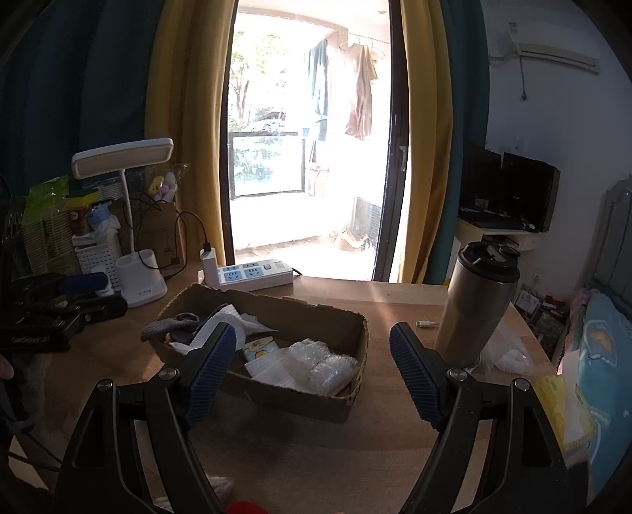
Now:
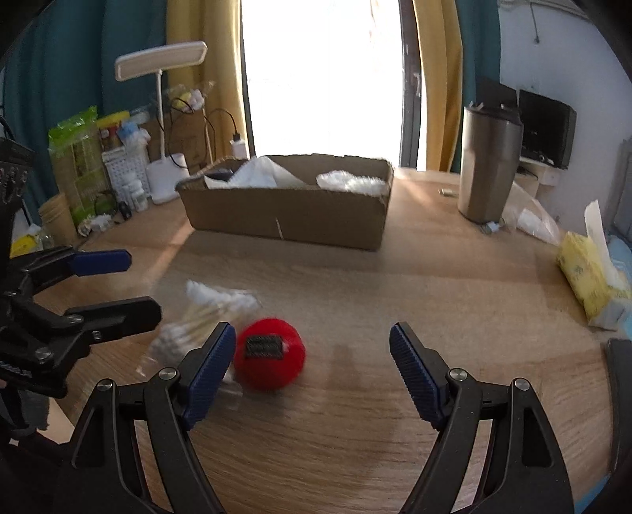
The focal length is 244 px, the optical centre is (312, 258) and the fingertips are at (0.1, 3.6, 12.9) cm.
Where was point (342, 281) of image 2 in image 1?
[306, 458]
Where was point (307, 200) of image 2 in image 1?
[275, 392]
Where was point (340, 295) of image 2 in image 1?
[304, 473]
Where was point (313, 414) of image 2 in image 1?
out of view
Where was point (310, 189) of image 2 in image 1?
[277, 384]
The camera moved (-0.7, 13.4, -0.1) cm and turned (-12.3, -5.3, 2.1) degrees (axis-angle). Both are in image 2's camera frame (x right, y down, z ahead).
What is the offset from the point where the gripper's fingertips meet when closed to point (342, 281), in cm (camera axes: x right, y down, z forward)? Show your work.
Match in image 1: (306, 458)
Lens distortion: too large to triangulate
Depth by eye: about 22.2 cm
Right of the camera = (x - centre x) * depth / focal length = (342 - 312) * 22.2 / 244 = 2.7 cm
Down from the camera = (y - centre y) * depth / focal length = (281 - 258) * 22.2 / 244 = 2.1 cm
From the fingertips = (right, down, depth) - fingertips = (2.7, 2.1, 22.2) - (0.1, 3.6, 12.9) = (2.6, -1.5, 9.3) cm
Between the fingers? no
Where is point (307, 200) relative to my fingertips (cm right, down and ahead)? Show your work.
Match in image 1: (275, 392)
Lens distortion: too large to triangulate
Depth by eye: about 22.8 cm
Right of the camera: about -0.4 cm
Down from the camera: about -5.6 cm
From the fingertips = (right, down, depth) - fingertips = (-0.4, -5.6, 22.8) - (0.1, 3.6, 12.9) = (-0.5, -9.2, 9.9) cm
Between the fingers? no
